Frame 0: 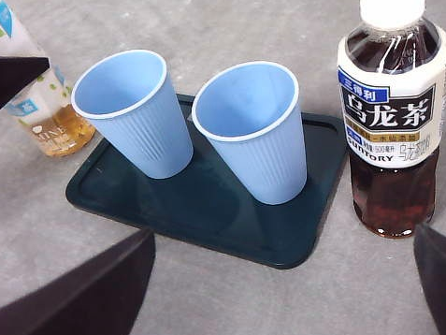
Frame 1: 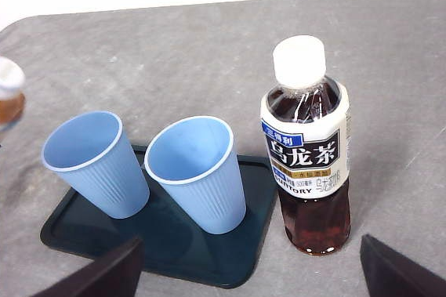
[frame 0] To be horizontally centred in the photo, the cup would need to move right.
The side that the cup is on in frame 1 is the left.
